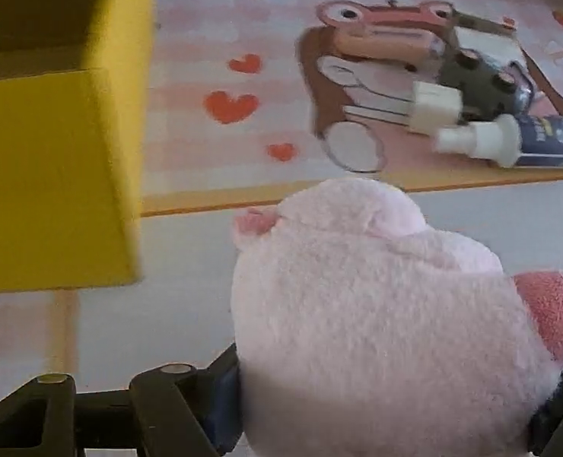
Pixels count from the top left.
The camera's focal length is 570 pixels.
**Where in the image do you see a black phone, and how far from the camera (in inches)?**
not in view

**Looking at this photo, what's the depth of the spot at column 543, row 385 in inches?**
3.7

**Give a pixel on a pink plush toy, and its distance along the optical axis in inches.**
column 381, row 334, 4.0 inches

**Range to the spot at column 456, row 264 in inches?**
4.2

